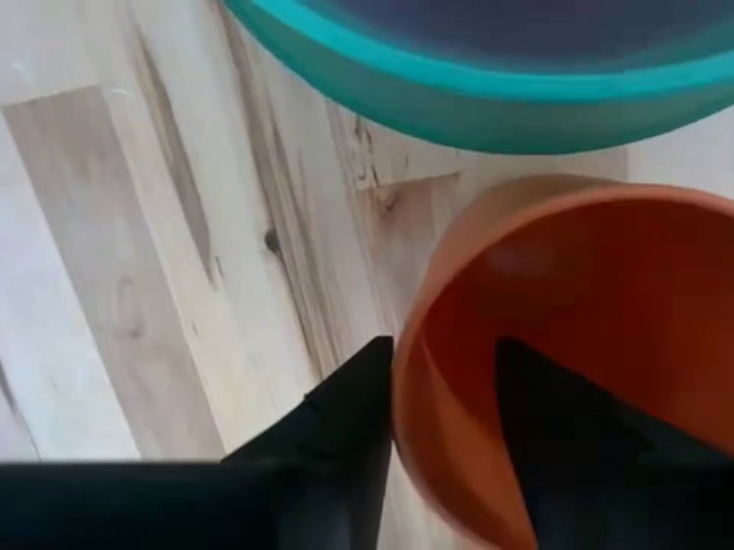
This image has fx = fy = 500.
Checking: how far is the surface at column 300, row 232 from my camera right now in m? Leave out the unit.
0.19

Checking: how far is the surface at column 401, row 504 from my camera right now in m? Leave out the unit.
0.22

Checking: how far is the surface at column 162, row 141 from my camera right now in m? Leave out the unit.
0.19

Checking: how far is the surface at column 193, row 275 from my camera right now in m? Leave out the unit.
0.21

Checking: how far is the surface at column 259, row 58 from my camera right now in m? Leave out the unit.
0.18

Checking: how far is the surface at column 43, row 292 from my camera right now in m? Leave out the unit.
0.22

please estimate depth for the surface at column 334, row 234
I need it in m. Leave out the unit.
0.19

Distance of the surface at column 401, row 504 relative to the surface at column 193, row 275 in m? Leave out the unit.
0.13

